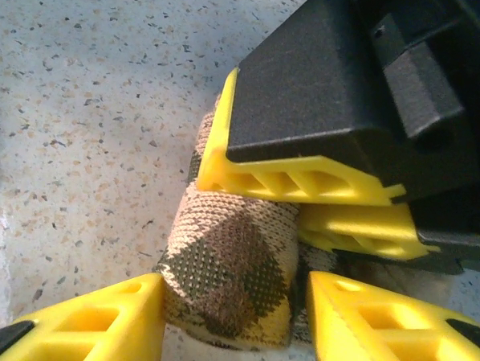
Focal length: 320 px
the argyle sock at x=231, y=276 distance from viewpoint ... 85 millimeters.
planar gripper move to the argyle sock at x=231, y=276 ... 2 millimeters left / 9 millimeters up.
